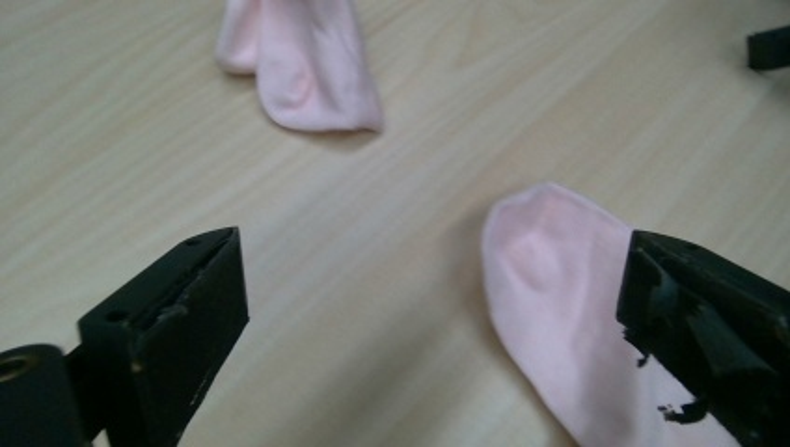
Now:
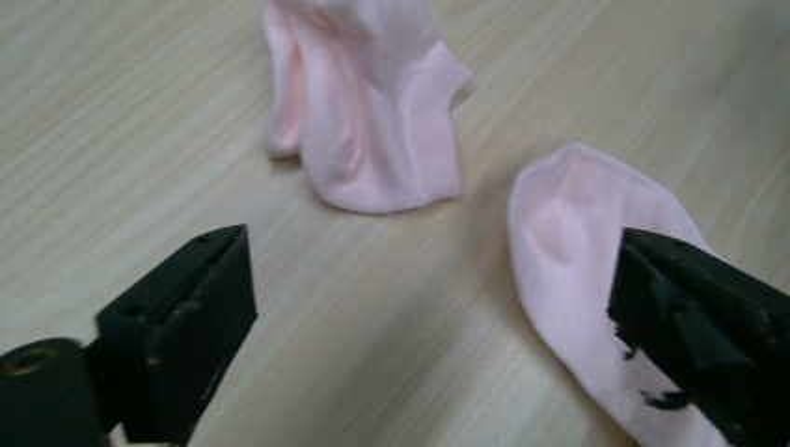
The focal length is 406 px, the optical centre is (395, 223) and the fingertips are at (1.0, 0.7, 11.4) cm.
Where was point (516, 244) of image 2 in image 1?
[489, 267]
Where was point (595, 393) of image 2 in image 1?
[555, 410]
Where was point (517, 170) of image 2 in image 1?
[493, 202]
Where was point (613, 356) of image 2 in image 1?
[576, 378]
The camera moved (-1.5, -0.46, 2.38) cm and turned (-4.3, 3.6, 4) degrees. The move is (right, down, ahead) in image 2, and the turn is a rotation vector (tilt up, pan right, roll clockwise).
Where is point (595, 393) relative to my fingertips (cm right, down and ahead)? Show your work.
Match in image 1: (555, 410)
Lens distortion: small
With the camera's turn undone = (555, 410) rotated by (4.3, -3.6, -4) degrees = (533, 361)
Disparity in x = 533 - 595 = -62 px
Pixels from centre = 533 - 395 = 138 px
Depth = (focal length * move right - pixels from centre * move ahead) / disparity = (406 * (-1.5) - 138 * 2.38) / (-62) = (-609 - 328.44) / (-62) = -937.44 / (-62) = 15.1 cm
Right of the camera = (x - centre x) * depth / focal length = (595 - 395) * 15.1 / 406 = 7.4 cm
Down from the camera = (y - centre y) * depth / focal length = (393 - 223) * 15.1 / 406 = 6.3 cm
Offset = (right, down, depth) - fingertips = (7.4, 6.3, 15.1) - (1.0, 0.7, 11.4) = (6.4, 5.6, 3.7) cm
Would the fingertips close on that exact spot? no
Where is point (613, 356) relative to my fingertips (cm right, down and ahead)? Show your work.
Match in image 1: (576, 378)
Lens distortion: small
With the camera's turn undone = (576, 378) rotated by (4.3, -3.6, -4) degrees = (551, 329)
Disparity in x = 551 - 613 = -62 px
Pixels from centre = 551 - 395 = 156 px
Depth = (focal length * move right - pixels from centre * move ahead) / disparity = (406 * (-1.5) - 156 * 2.38) / (-62) = (-609 - 371.28) / (-62) = -980.28 / (-62) = 15.8 cm
Right of the camera = (x - centre x) * depth / focal length = (613 - 395) * 15.8 / 406 = 8.5 cm
Down from the camera = (y - centre y) * depth / focal length = (356 - 223) * 15.8 / 406 = 5.2 cm
Offset = (right, down, depth) - fingertips = (8.5, 5.2, 15.8) - (1.0, 0.7, 11.4) = (7.5, 4.5, 4.4) cm
Would the fingertips close on that exact spot? no
